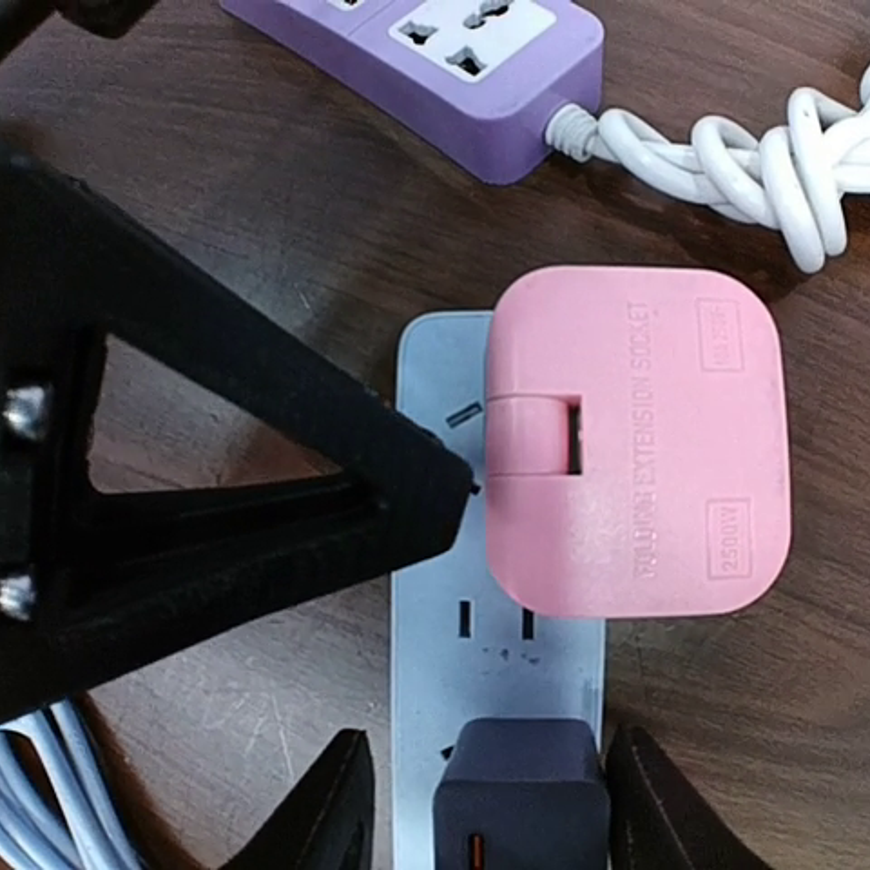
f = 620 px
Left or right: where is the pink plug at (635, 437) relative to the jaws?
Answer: Right, judging by the image.
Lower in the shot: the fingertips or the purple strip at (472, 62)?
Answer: In the shot, the fingertips appear lower than the purple strip at (472, 62).
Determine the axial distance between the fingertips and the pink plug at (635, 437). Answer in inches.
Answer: About 1.4in along the axis.
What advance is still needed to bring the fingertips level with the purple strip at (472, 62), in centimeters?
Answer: 10.3cm ahead.
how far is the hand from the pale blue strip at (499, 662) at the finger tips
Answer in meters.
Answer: It's 0.043m.
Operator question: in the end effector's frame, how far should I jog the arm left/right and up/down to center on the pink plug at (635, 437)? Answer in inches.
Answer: It's 1.0in right and 1.7in up in the gripper's frame.
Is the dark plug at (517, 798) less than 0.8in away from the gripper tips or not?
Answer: yes
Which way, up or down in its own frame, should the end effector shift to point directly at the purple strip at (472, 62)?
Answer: It's up.
